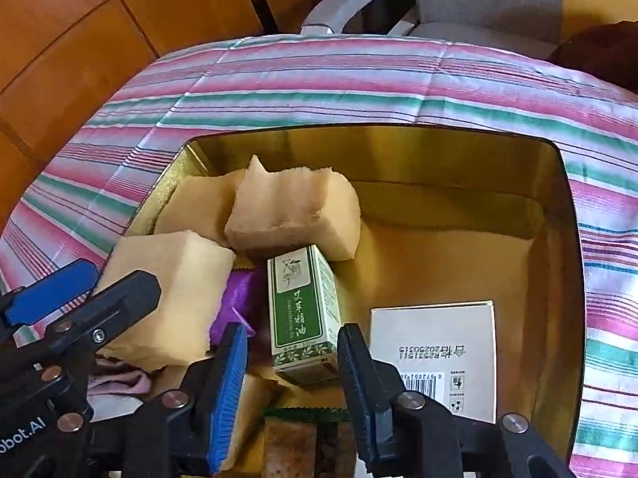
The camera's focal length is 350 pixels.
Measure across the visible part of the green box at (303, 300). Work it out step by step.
Real size ≈ 7.6 cm
Edge pixels: (299, 249), (311, 386)
Size in pixels = √((311 - 299)² + (386 - 249)²) = 138 px
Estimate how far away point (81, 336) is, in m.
0.104
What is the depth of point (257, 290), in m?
0.208
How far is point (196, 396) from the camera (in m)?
0.079
